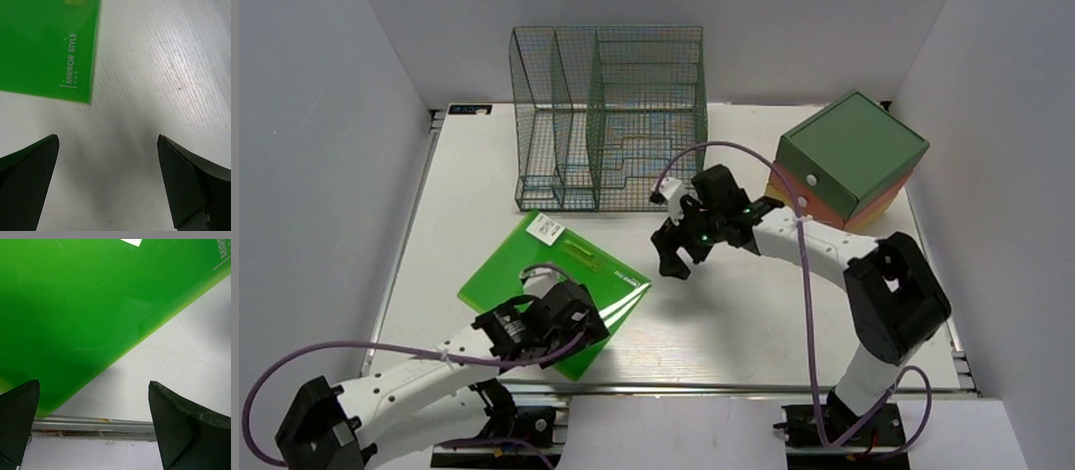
Q1. Which way must you shift to be aligned with the green board at 68,305: left or right?
A1. left

Q2. Estimate the distance between the camera and the green board at 68,305.
A2. 15.4 cm

